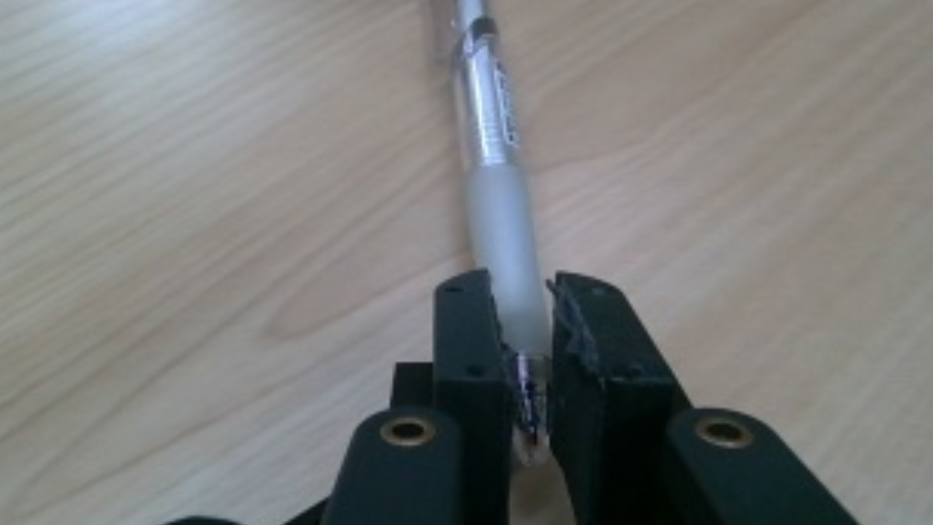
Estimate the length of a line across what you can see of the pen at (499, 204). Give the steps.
True size ≈ 1.1 cm
Opposite edges: (469, 210), (529, 199)
Size in the image = √((529 − 469)² + (210 − 199)²) = 61 px
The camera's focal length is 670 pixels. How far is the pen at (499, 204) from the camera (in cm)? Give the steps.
Depth = focal length × true size ÷ size in the image = 670 × 1.1 ÷ 61 = 12.1 cm
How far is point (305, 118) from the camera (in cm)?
14.4
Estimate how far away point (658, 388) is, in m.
0.073
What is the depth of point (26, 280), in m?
0.124
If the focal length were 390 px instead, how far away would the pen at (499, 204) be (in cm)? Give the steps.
Depth = focal length × true size ÷ size in the image = 390 × 1.1 ÷ 61 = 7.0 cm
